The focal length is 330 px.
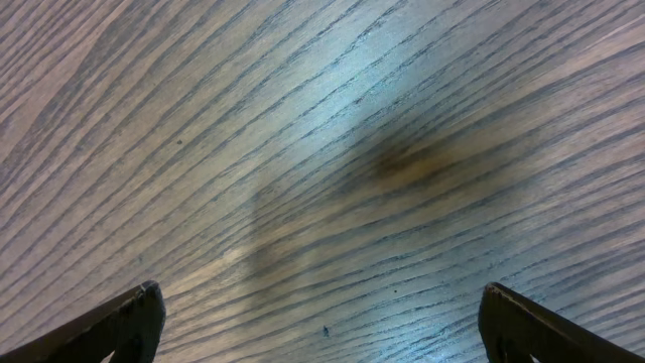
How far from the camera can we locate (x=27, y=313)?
7.51 inches

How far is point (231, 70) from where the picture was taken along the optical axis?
0.14 metres

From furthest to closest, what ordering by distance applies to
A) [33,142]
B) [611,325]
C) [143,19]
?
[33,142] > [143,19] > [611,325]

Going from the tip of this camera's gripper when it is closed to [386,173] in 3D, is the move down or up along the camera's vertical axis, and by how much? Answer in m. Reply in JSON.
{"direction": "up", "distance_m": 0.037}

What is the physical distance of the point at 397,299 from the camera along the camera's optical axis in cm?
14.2

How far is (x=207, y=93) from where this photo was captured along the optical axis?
14.6cm

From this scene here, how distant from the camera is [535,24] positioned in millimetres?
115

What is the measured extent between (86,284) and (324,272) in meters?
0.14

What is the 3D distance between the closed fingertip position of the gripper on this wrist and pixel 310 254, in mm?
52

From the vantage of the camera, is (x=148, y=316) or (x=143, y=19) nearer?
(x=148, y=316)

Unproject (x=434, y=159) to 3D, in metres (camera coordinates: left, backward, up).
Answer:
(-0.046, -0.130, 0.008)

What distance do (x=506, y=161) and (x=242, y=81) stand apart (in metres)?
0.11

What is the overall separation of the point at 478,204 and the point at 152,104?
5.89 inches

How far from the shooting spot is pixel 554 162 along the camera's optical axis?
0.12 m

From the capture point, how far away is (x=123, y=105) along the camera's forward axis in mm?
156

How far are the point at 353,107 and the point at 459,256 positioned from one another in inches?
2.95

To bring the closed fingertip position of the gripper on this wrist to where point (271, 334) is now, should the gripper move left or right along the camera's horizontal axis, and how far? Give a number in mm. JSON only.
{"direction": "left", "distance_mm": 23}

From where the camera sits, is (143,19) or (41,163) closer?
(143,19)

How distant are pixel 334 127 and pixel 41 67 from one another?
15.1 cm

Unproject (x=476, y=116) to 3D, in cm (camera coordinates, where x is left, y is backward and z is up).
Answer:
(-6.0, -12.4, 2.4)

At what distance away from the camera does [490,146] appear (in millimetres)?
125

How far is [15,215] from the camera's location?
18.1 cm

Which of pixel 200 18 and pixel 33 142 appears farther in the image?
pixel 33 142

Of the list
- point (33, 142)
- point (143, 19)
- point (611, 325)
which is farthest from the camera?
point (33, 142)

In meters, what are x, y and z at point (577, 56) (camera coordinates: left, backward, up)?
(-0.091, -0.114, 0.043)

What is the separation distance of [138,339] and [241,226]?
73 mm

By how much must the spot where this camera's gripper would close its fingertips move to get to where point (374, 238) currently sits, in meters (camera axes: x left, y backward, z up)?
(-0.024, -0.045, 0.010)
